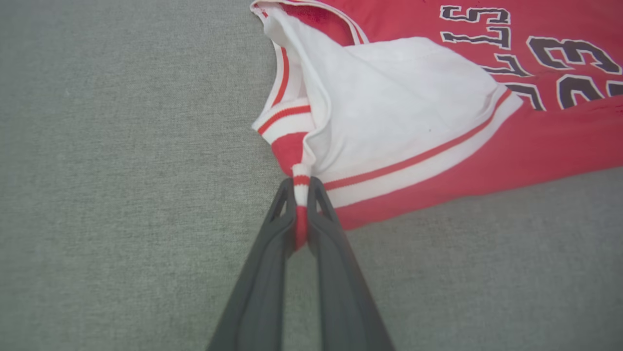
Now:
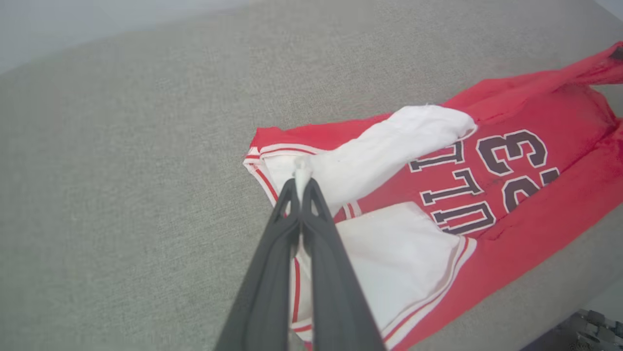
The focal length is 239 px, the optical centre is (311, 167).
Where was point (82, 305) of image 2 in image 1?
[46, 191]
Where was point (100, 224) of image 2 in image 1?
[95, 105]
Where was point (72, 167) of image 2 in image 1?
[87, 43]
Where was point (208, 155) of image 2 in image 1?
[240, 55]
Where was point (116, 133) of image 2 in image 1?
[144, 17]
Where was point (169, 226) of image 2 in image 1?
[170, 123]
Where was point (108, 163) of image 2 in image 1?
[126, 43]
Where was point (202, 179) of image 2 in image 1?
[225, 80]
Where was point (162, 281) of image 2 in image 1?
[143, 185]
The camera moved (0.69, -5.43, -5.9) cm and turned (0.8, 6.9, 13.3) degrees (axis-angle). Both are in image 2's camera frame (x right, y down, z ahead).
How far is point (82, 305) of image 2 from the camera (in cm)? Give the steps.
In image 1: (46, 191)
Lens distortion: too large to triangulate
Depth by eye: about 18.1 cm
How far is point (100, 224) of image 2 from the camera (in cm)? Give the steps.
In image 1: (95, 105)
Lens distortion: too large to triangulate
Depth by eye: about 20.4 cm
